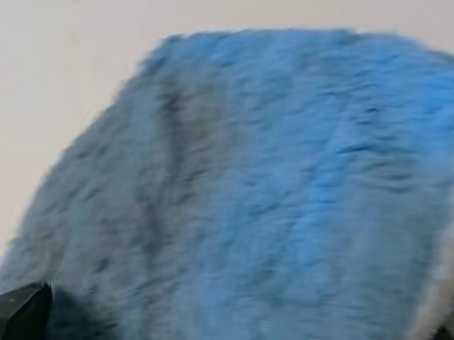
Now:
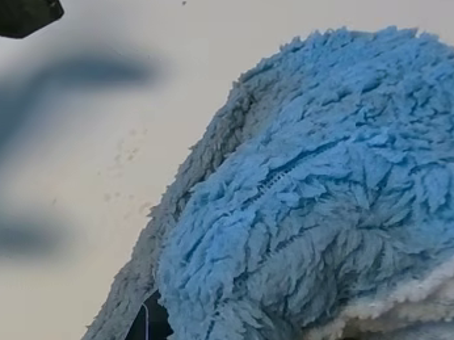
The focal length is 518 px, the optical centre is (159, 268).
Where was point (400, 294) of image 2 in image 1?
moved
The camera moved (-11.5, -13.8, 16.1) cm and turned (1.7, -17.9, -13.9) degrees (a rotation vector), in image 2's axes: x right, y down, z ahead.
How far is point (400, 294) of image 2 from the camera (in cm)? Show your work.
In image 1: it moved, so can't triangulate
Estimated depth ~ 8.6 cm
